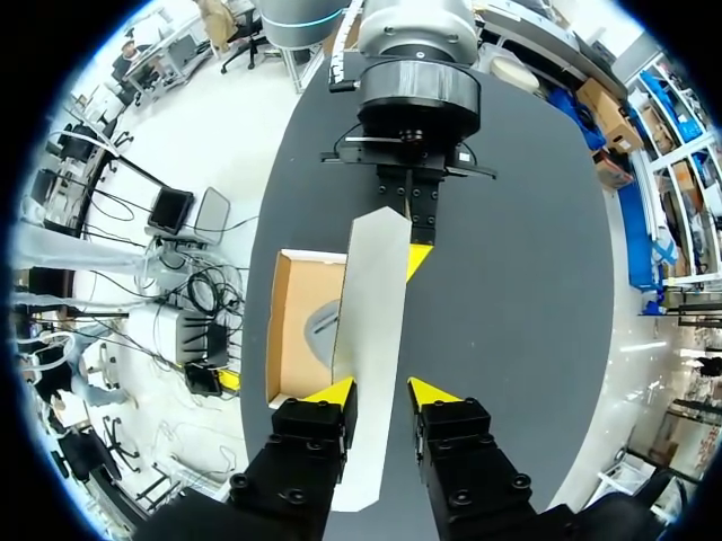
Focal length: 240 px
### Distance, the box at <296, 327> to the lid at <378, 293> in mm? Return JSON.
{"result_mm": 222}

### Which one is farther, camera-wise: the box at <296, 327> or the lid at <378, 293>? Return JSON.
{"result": "box"}

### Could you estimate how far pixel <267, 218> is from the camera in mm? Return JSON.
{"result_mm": 305}

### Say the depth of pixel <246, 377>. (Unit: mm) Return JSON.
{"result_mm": 290}

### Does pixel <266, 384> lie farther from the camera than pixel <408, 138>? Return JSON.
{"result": true}

